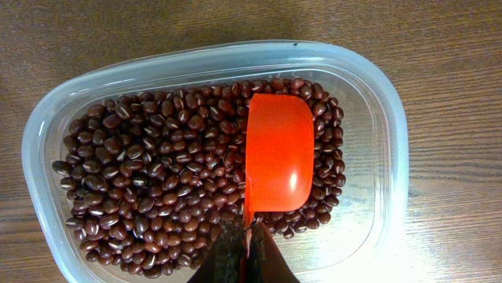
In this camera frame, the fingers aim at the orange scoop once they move up.
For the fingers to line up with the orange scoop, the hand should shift 13 mm right.
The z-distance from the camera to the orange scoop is 111 mm.
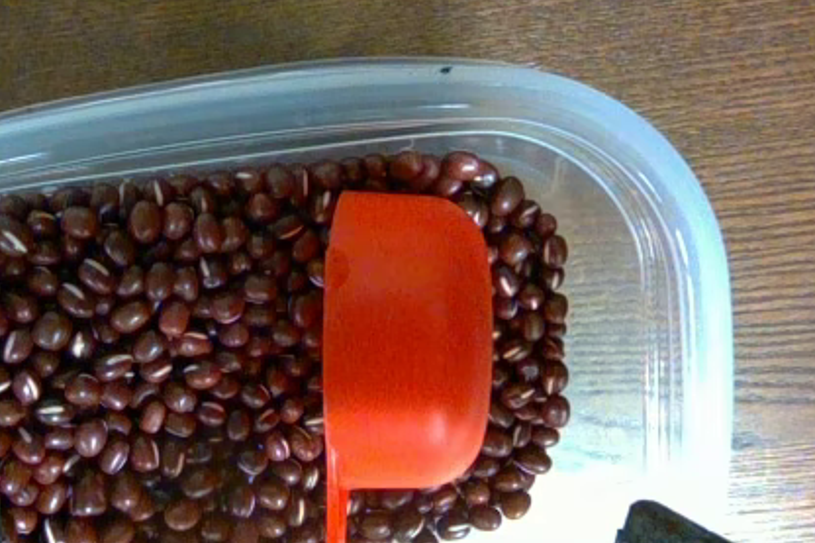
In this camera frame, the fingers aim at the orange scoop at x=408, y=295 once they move up.
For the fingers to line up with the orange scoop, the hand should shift 15 mm right.
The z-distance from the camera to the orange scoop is 105 mm.
